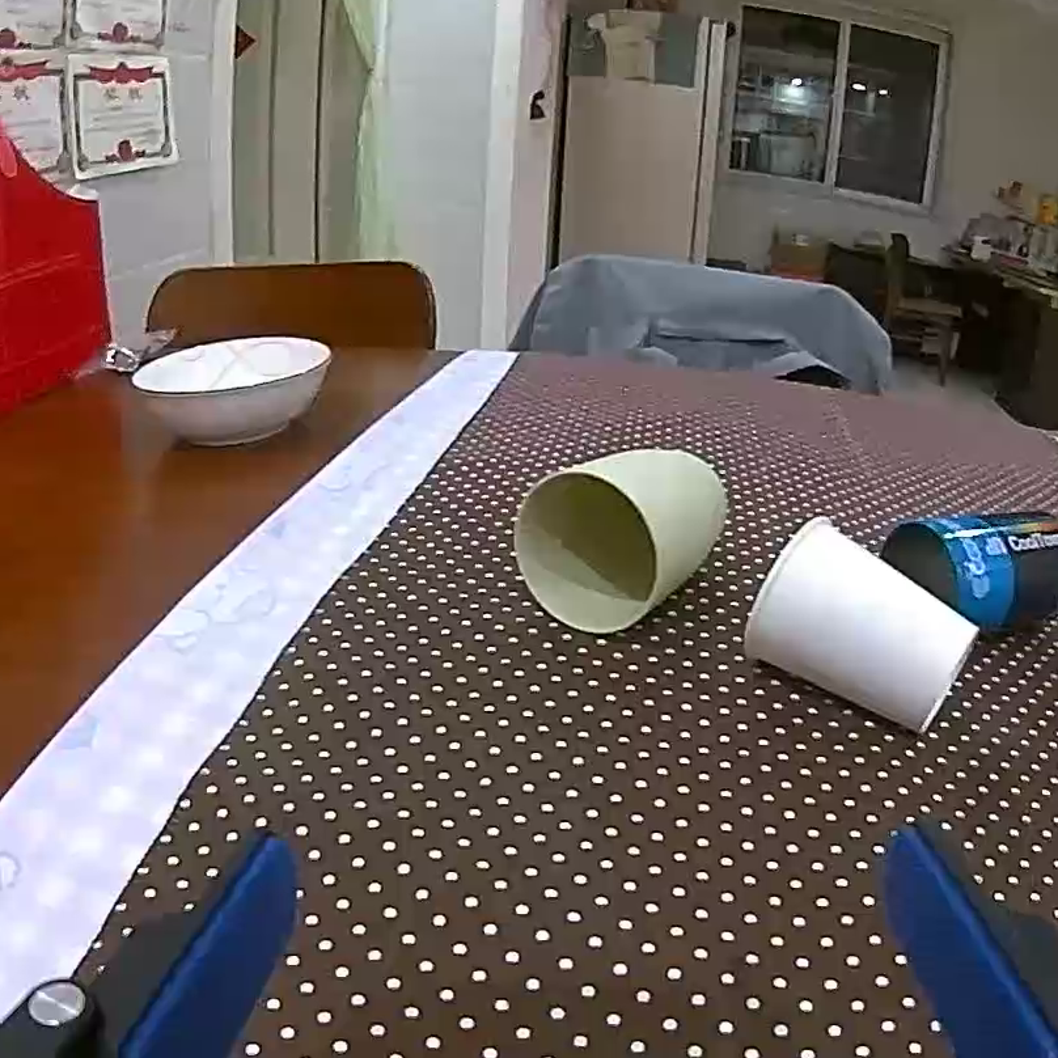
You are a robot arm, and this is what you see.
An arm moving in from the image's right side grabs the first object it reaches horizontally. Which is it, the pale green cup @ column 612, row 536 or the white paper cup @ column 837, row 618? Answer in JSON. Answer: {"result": "the white paper cup"}
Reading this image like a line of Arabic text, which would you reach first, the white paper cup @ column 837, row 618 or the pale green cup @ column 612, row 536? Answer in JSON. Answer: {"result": "the white paper cup"}
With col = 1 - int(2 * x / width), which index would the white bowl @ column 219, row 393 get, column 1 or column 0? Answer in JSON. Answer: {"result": "column 1"}
